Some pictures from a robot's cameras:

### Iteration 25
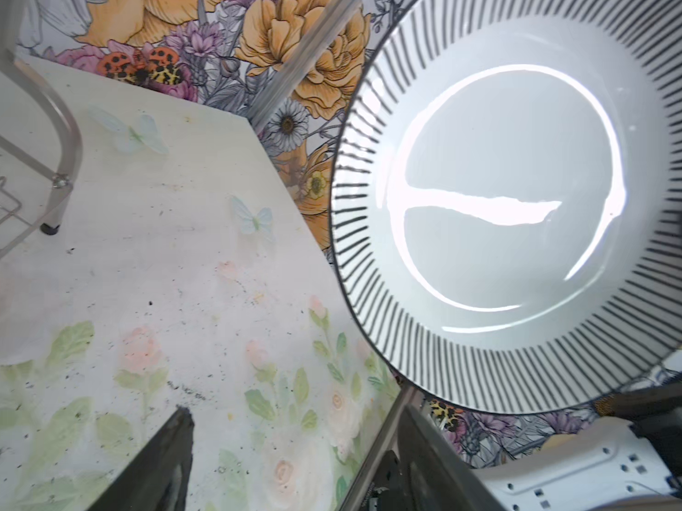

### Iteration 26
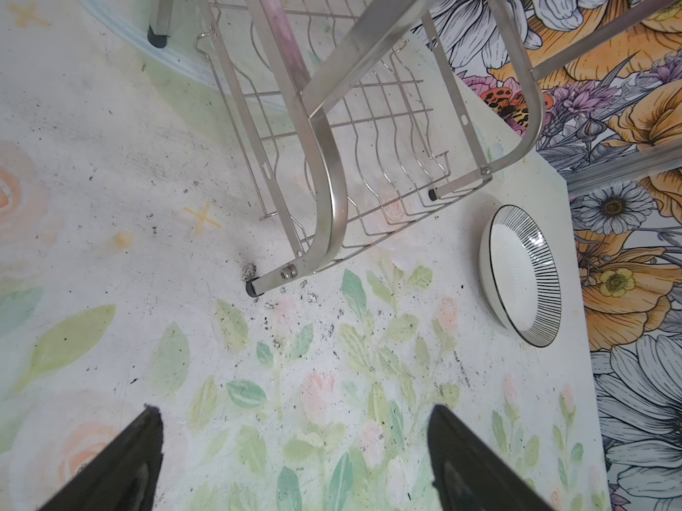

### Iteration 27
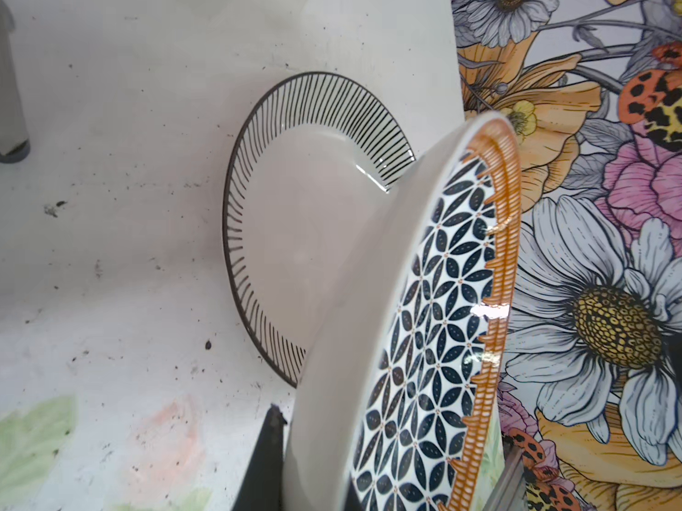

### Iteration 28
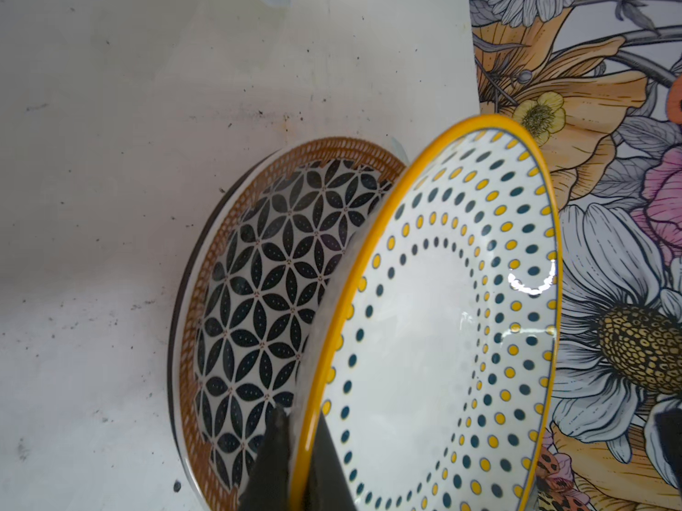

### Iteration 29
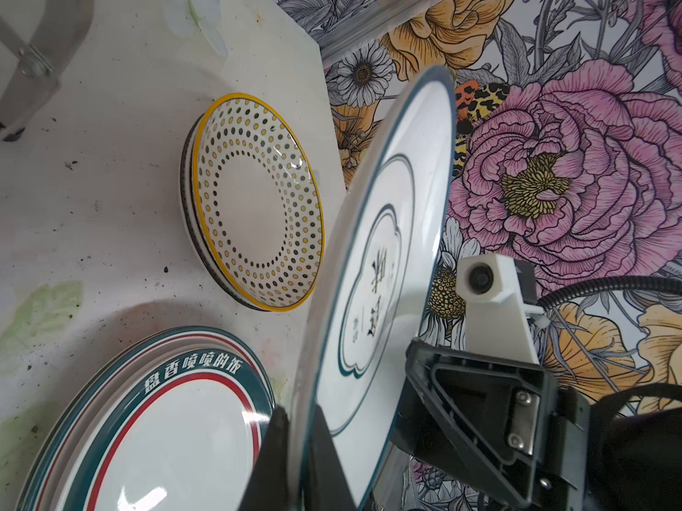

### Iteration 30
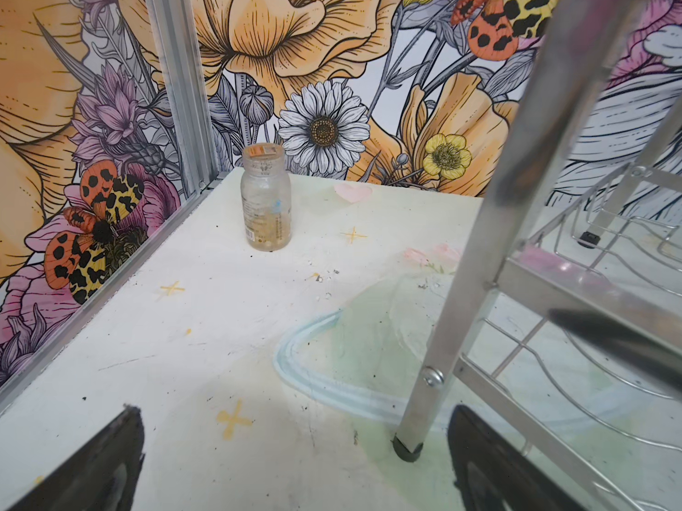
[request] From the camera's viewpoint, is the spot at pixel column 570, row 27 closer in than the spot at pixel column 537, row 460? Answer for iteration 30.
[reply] Yes
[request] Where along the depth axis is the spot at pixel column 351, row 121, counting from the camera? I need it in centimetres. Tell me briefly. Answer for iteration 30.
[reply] Depth: 39.7 cm.
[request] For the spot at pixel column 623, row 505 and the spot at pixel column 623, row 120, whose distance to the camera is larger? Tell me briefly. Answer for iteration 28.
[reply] The spot at pixel column 623, row 505 lies farther out.
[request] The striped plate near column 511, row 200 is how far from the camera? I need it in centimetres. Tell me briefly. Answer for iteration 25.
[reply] Depth: 17.6 cm.
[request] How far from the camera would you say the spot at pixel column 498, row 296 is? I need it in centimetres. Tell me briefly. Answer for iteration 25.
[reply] Roughly 18.8 cm.
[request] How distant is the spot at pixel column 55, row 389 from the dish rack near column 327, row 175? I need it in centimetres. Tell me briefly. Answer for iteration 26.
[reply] 20.4 cm
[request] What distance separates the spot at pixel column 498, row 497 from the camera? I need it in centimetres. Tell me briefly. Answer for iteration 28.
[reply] The depth is 18.9 cm.
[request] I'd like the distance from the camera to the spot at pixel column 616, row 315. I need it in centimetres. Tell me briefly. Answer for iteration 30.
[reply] It's 8.4 cm away.
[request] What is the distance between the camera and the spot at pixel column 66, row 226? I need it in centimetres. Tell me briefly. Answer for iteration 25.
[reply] Estimated at 30.7 cm.
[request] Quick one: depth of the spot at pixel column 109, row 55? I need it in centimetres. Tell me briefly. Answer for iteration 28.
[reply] Around 12.5 cm.
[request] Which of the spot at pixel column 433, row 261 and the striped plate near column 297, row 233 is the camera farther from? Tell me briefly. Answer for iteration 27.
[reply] The striped plate near column 297, row 233, it's more distant.
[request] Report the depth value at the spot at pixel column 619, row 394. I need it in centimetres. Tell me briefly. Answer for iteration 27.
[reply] Its depth is about 46.8 cm.
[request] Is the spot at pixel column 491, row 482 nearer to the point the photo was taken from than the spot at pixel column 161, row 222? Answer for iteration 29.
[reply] Yes
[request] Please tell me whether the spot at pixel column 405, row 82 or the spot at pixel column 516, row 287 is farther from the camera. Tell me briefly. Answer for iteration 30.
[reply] That would be the spot at pixel column 405, row 82.
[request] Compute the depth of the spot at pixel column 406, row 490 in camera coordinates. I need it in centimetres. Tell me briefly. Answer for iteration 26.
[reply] It's 32.6 cm away.
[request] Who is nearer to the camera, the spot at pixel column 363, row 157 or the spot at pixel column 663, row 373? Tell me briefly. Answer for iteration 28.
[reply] Going with the spot at pixel column 363, row 157.
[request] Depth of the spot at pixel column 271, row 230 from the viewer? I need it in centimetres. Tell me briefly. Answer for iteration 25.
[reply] Roughly 60.4 cm.
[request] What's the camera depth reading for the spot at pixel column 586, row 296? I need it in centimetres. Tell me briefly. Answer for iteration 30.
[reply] Approximately 8.7 cm.
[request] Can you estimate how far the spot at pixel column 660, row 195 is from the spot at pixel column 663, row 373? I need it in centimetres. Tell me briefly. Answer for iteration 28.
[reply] ~19.6 cm
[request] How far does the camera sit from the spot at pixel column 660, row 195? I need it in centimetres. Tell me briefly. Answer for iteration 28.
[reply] It's 38.6 cm away.
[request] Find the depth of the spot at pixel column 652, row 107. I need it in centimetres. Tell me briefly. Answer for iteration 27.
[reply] It's roughly 41.2 cm from the lens.
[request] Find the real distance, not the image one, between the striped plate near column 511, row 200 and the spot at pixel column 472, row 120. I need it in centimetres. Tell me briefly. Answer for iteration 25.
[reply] It's about 4.6 cm.
